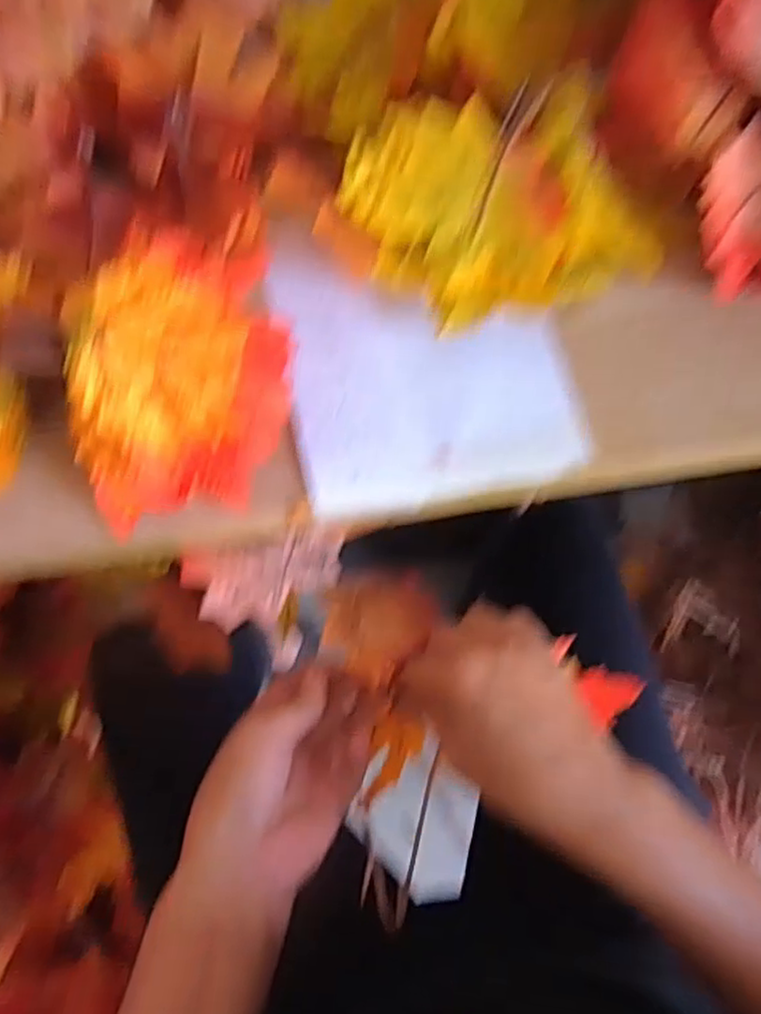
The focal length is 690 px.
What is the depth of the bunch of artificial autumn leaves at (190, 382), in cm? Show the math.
Edges: (134, 233), (132, 529)
Actual size: about 13.7 cm
Size in pixels = sqrt((134 - 132)^2 + (529 - 233)^2) = 296 px
Depth = focal length * actual size / size in pixels = 690 * 13.7 / 296 = 31.9 cm
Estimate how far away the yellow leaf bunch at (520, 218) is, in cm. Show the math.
Edges: (371, 275), (621, 185)
Actual size: about 13.6 cm
Size in pixels = sqrt((621 - 371)^2 + (275 - 185)^2) = 266 px
Depth = focal length * actual size / size in pixels = 690 * 13.6 / 266 = 35.3 cm
